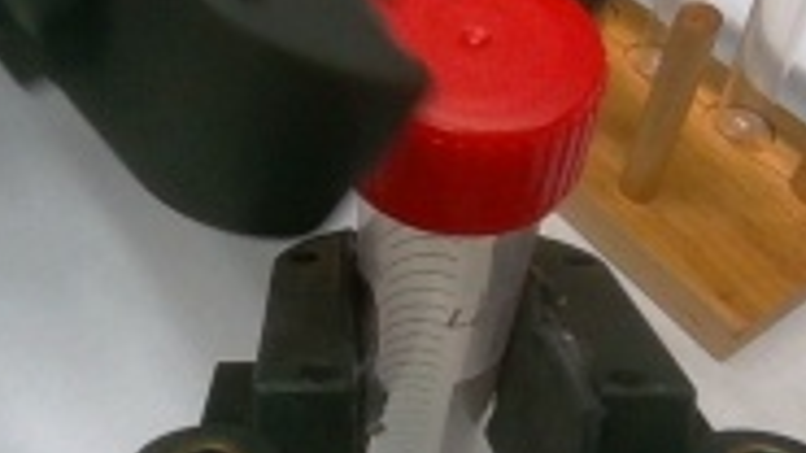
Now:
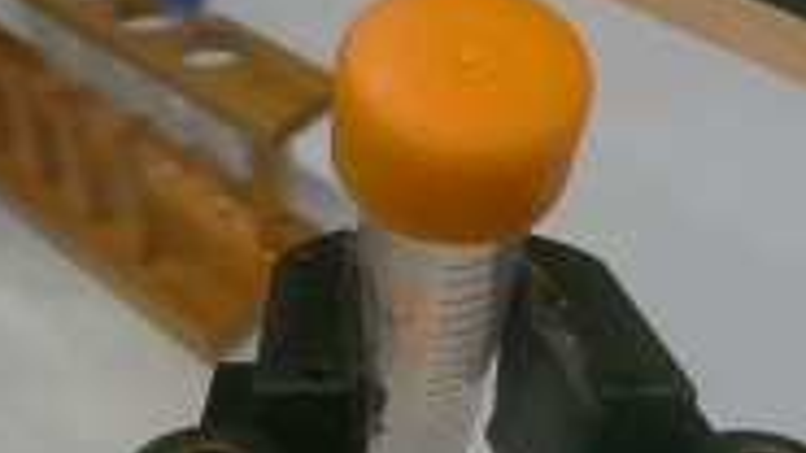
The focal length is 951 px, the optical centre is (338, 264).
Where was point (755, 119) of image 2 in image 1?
out of view
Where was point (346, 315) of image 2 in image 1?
on the gripper
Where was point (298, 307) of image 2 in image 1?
on the gripper
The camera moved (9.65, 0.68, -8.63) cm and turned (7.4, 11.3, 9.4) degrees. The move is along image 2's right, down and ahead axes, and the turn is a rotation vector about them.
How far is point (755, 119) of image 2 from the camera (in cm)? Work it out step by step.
Match in image 1: out of view, so can't triangulate
Depth ≈ 44.1 cm
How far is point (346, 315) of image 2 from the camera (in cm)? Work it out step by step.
Match in image 1: it moves with the camera, so can't triangulate
Depth ≈ 8.4 cm
